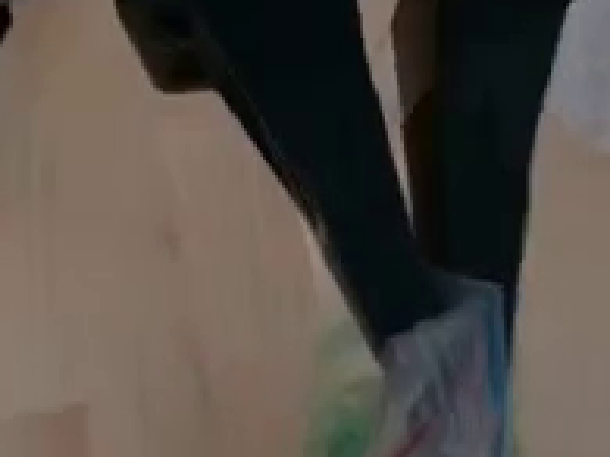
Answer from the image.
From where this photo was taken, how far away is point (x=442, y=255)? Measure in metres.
0.142 metres
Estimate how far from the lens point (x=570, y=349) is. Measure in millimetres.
345 millimetres
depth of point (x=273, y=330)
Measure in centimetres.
35.1 centimetres
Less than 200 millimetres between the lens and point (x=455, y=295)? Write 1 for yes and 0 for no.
1
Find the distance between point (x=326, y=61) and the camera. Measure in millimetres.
135 millimetres
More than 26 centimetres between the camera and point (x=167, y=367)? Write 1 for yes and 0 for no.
1
